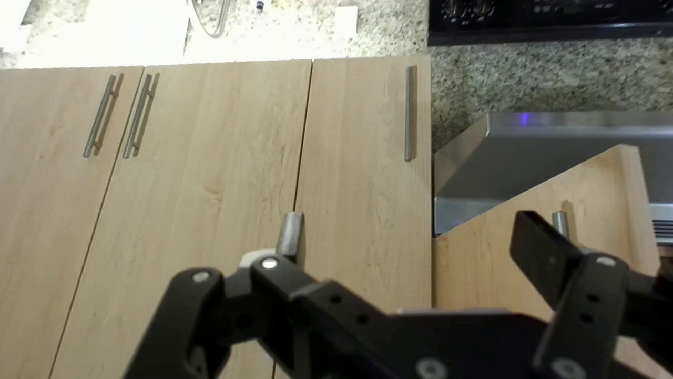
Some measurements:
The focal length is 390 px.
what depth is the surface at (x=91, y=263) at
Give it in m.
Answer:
That's 0.747 m.
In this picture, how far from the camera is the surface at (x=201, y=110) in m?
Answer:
It's roughly 0.853 m from the lens.
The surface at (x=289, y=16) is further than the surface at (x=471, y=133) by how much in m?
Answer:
Depth difference is 0.678 m.
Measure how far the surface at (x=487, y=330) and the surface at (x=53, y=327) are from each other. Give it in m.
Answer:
It's about 0.861 m.
